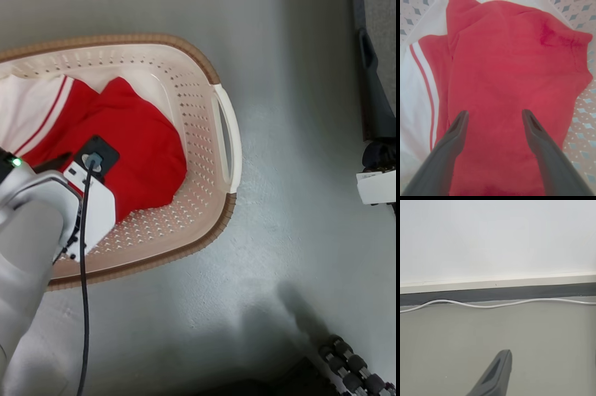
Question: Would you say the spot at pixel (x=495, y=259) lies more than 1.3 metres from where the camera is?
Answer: nope

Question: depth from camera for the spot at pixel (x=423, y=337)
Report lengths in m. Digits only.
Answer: 0.65

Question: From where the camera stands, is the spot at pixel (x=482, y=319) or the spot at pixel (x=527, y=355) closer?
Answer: spot at pixel (x=527, y=355)

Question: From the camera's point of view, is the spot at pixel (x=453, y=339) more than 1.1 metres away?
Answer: nope

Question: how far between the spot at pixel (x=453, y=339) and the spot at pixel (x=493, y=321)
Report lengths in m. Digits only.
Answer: 0.12

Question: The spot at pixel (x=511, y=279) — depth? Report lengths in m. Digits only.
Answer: 0.63

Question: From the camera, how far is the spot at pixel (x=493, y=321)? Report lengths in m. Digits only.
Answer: 0.63

